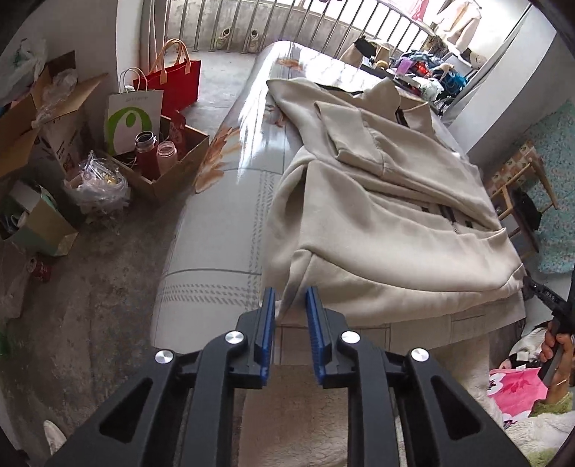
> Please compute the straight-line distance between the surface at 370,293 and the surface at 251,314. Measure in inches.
About 3.5 inches.
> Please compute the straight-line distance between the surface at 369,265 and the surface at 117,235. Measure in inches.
About 28.3 inches.
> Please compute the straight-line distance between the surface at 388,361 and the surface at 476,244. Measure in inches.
About 10.5 inches.
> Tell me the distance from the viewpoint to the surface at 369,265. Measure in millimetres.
About 151 millimetres.
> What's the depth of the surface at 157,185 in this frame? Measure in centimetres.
About 59.6 centimetres.
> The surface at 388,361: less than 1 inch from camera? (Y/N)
N.
